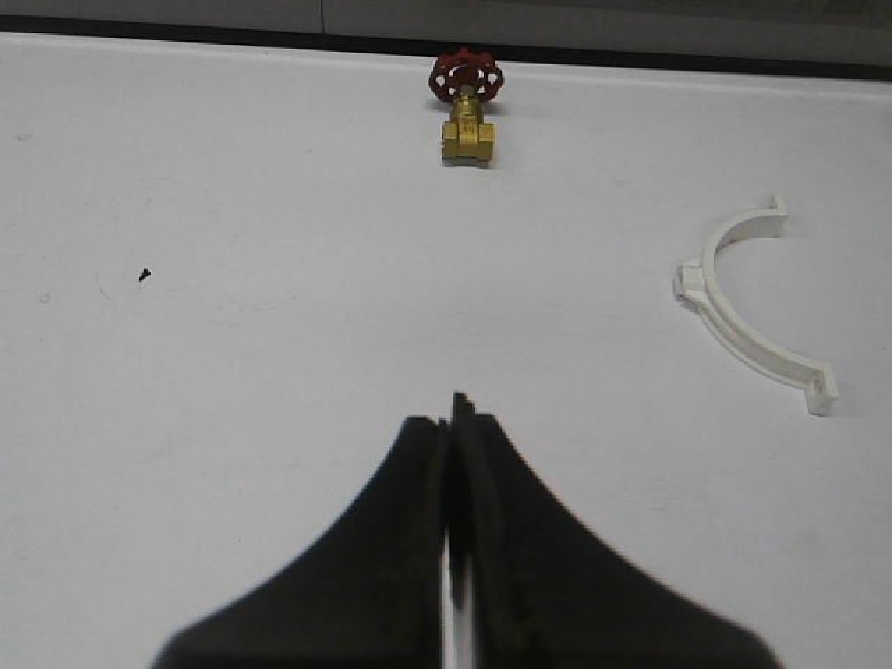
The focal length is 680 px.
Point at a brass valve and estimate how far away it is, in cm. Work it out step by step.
Position in the image: (466, 80)
Opposite edges: (460, 156), (468, 50)
Apparent span = sqrt((468 - 460)^2 + (156 - 50)^2) = 106 px
True span: about 7.4 cm
Distance = focal length * true span / apparent span = 680 * 7.4 / 106 = 47.5 cm
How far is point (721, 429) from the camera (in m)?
0.356
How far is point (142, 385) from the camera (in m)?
0.349
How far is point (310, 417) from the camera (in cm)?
34.5
